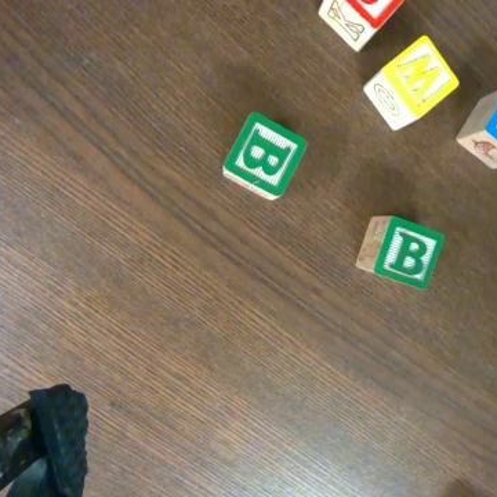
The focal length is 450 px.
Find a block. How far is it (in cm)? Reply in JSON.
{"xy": [414, 82], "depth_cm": 21.6}
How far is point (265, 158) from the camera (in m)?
0.20
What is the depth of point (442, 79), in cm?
21.8
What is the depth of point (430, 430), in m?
0.26
